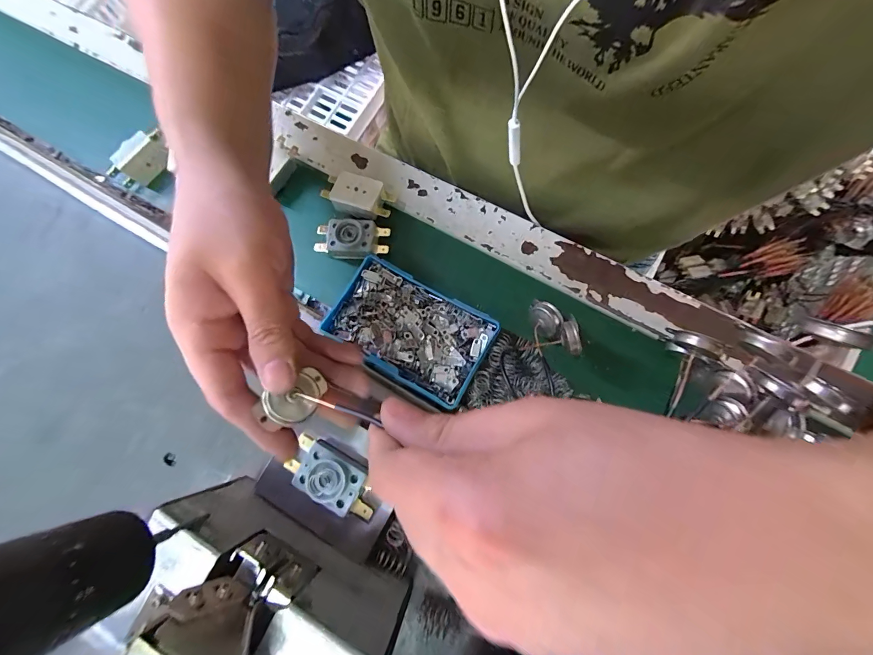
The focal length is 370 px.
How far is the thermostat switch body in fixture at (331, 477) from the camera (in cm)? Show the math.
Opposite edges: (284, 464), (371, 519)
True span ≈ 6.0 cm
Span in pixels = √((371 − 284)² + (519 − 464)²) = 103 px
Distance from the camera = focal length × true span ÷ span in pixels = 370 × 6.0 ÷ 103 = 21.6 cm
